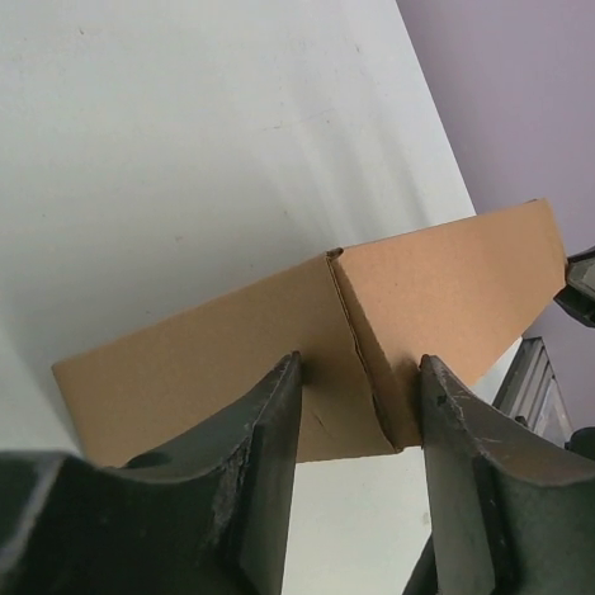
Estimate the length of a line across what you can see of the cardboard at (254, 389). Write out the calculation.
True size: about 29.5 cm
Opposite edges: (85, 449), (564, 280)
Size in pixels = sqrt((564 - 85)^2 + (449 - 280)^2) = 508 px
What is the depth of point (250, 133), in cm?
39.0
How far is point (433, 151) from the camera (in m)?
0.67
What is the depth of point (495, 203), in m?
0.80
